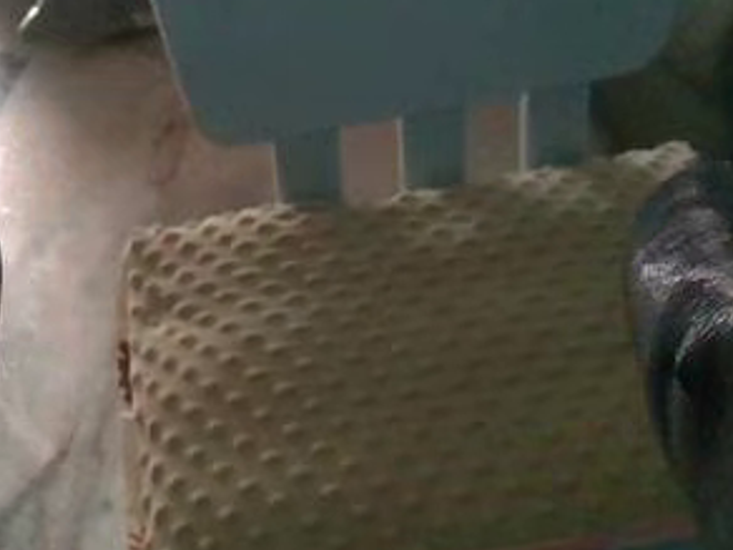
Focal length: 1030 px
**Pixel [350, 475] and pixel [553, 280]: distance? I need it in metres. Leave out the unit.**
0.175

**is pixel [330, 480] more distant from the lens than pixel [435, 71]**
No

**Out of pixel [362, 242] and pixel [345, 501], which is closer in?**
pixel [345, 501]

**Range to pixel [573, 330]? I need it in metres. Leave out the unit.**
0.595

